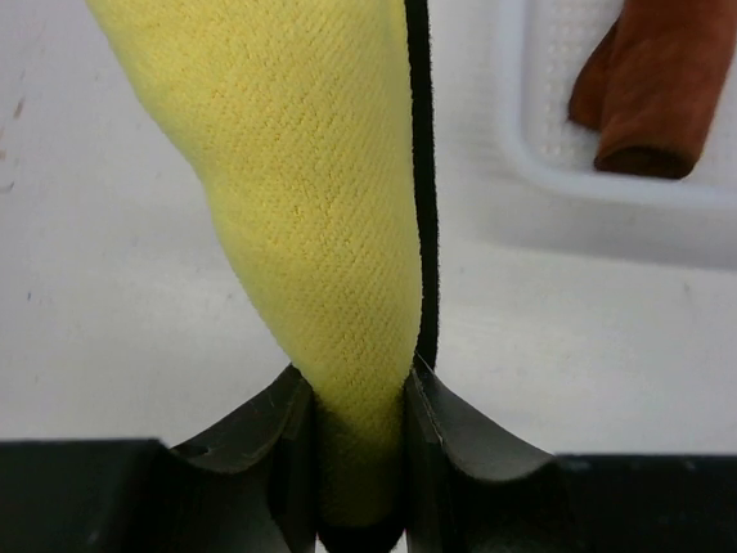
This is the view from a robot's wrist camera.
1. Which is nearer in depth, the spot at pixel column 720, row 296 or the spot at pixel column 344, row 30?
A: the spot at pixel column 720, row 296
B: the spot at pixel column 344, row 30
B: the spot at pixel column 344, row 30
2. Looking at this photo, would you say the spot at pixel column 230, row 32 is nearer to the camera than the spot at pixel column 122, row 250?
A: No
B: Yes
B: Yes
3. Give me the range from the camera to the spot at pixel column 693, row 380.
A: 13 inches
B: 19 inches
A: 13 inches
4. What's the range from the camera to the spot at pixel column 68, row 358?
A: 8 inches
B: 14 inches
B: 14 inches
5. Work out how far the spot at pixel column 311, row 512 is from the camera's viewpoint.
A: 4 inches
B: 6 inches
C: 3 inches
A: 4 inches
